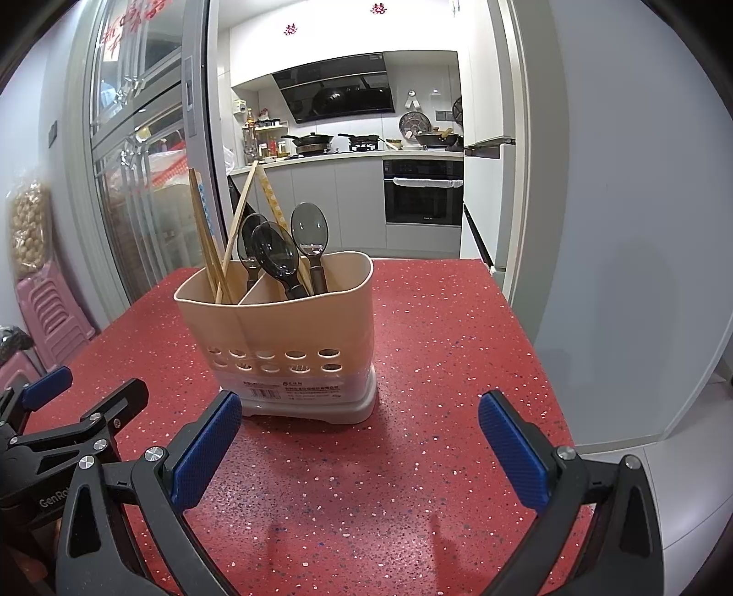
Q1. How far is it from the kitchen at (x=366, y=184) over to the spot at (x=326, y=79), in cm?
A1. 101

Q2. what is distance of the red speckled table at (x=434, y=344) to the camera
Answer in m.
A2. 0.32

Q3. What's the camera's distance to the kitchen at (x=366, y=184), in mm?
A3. 1775

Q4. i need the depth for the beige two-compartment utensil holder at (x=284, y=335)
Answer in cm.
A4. 19

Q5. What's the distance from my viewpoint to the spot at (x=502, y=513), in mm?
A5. 147

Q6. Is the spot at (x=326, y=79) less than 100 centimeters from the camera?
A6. No

